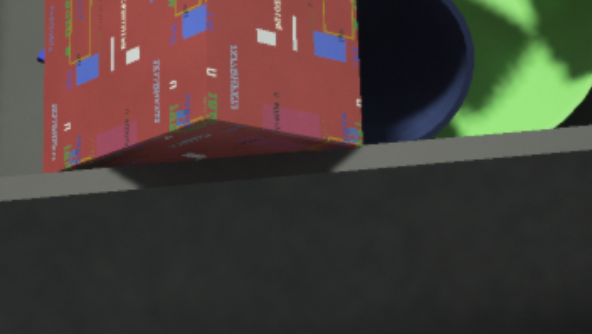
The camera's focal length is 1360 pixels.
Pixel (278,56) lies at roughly 441 millimeters from the camera.
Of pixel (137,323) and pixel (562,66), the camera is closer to pixel (137,323).
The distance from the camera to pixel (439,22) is 596 millimeters.
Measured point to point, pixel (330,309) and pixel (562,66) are 178 millimeters apart.
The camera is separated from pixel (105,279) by 520 millimeters.
